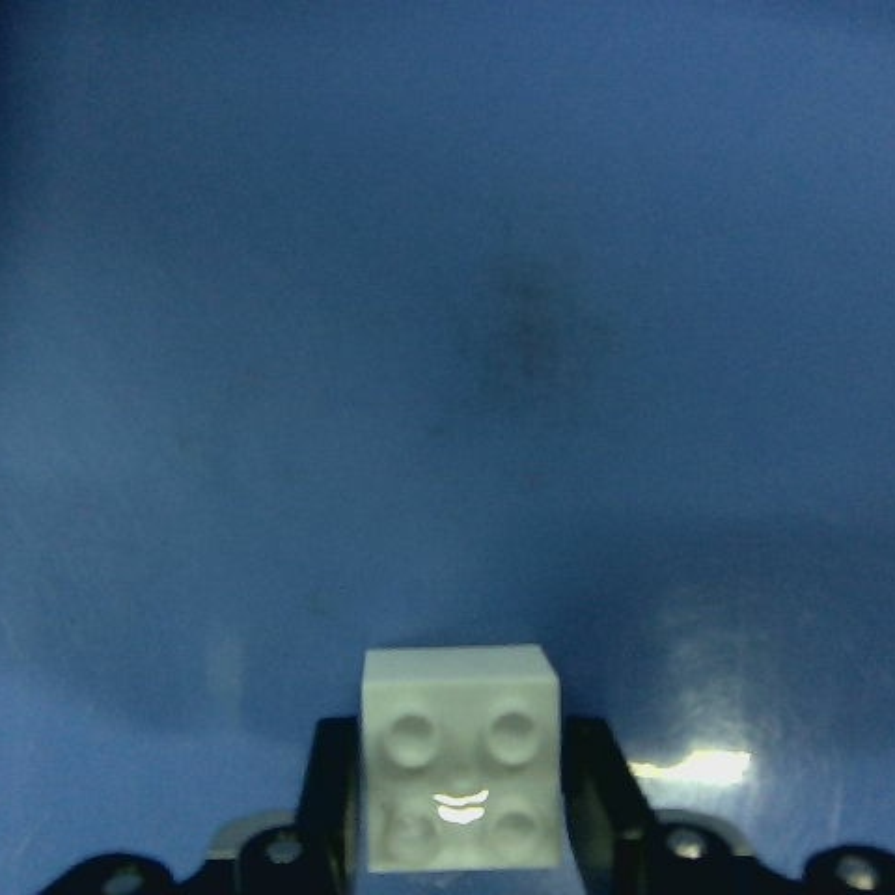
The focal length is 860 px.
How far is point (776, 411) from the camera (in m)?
0.16
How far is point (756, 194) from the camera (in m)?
0.16
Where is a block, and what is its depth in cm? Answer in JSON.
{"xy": [459, 718], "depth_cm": 14.0}
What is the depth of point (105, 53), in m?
0.15
